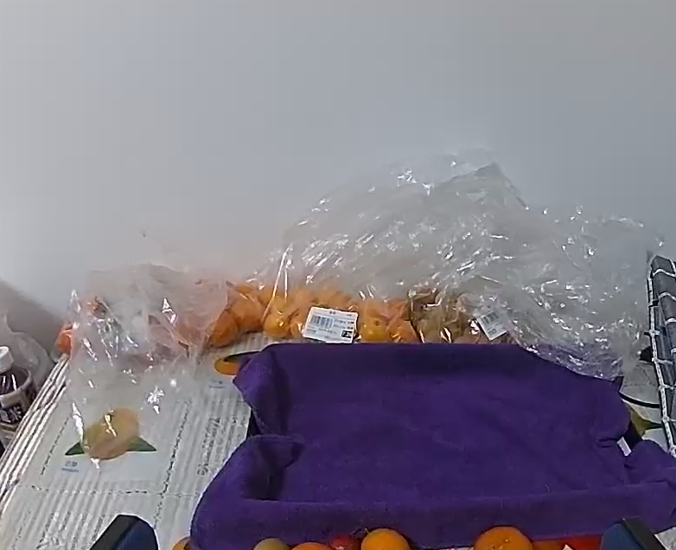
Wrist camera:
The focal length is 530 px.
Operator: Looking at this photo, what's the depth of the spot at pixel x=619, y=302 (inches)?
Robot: approximately 19.7in
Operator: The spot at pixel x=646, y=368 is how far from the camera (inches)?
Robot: approximately 21.0in
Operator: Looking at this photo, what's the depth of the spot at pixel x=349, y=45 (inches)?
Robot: approximately 22.7in
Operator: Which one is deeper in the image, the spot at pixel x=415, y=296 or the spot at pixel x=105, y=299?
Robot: the spot at pixel x=415, y=296
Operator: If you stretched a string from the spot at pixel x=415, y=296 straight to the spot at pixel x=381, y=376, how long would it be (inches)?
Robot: approximately 5.1in
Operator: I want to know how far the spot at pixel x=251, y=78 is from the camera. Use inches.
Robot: approximately 23.2in
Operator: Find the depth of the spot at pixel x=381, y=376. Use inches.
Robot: approximately 20.1in
